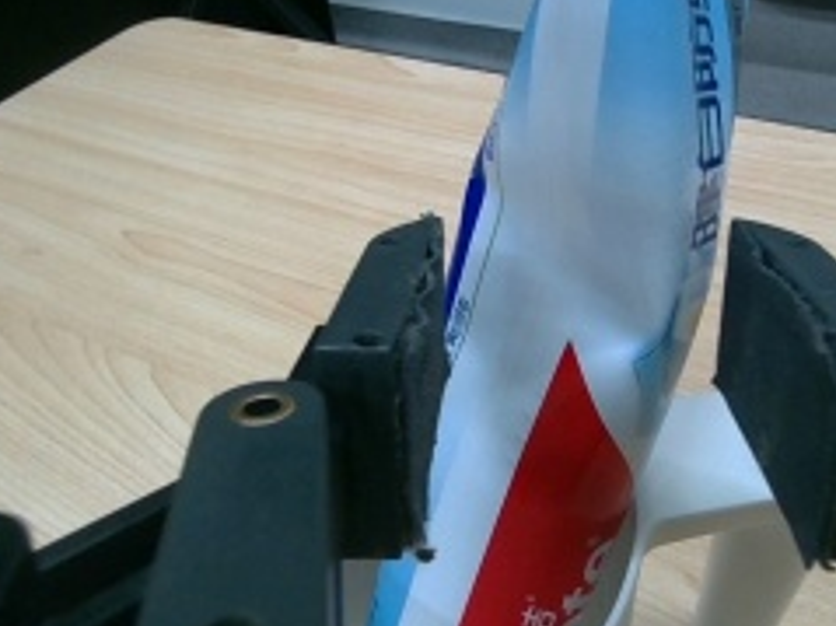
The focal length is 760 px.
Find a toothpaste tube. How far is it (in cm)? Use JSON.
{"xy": [585, 246], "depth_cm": 10.4}
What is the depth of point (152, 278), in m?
0.316
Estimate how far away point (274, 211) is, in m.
0.347
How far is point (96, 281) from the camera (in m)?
0.315
